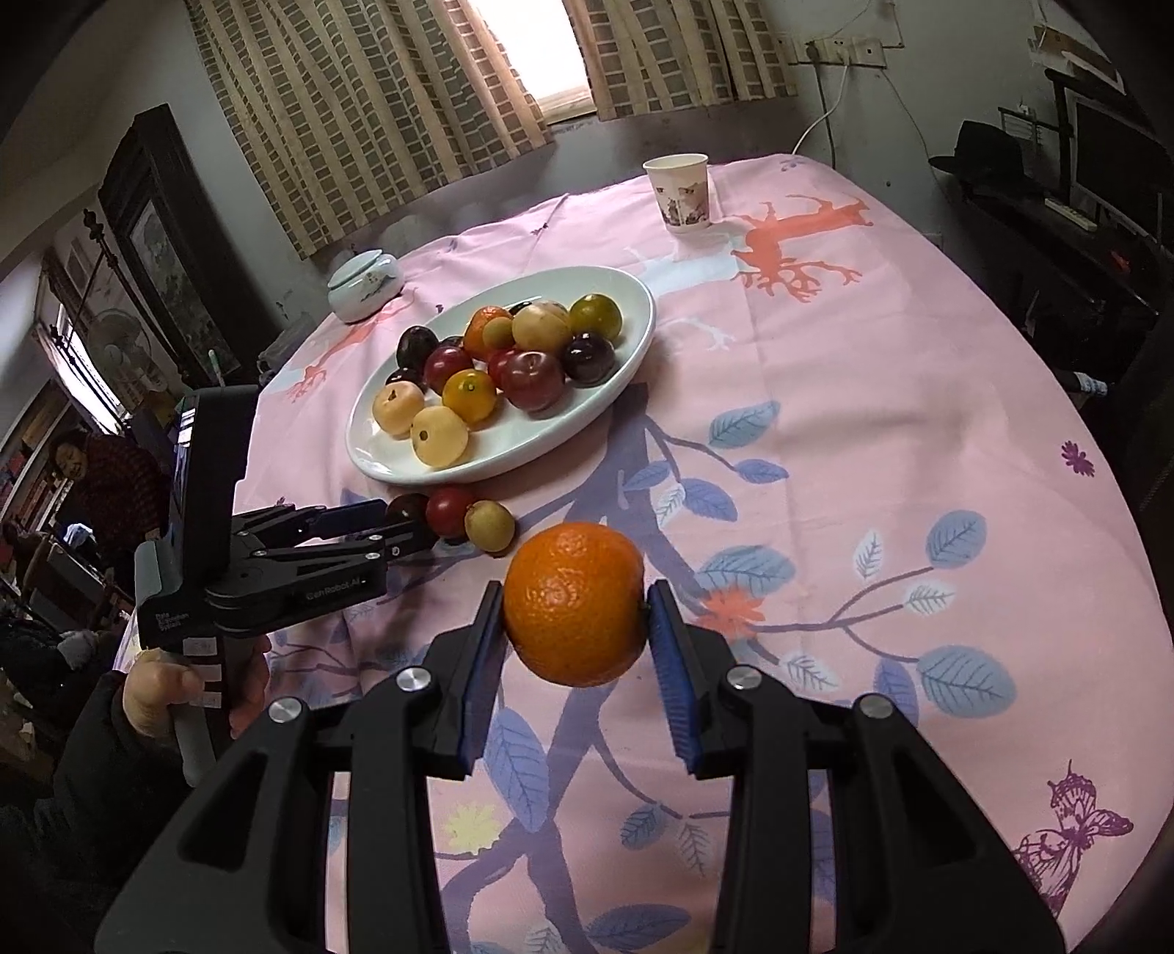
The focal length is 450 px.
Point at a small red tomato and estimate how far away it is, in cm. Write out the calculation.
Location: (450, 501)
Edges: (440, 535), (457, 485)
Apparent span = √((457 − 440)² + (535 − 485)²) = 53 px
Physical span ≈ 3.0 cm
Depth = focal length × physical span / apparent span = 450 × 3.0 / 53 = 25.5 cm
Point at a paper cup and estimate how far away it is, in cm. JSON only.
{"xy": [679, 180], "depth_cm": 38.9}
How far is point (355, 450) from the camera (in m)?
0.30
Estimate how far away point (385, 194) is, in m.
1.06
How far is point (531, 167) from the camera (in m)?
1.01
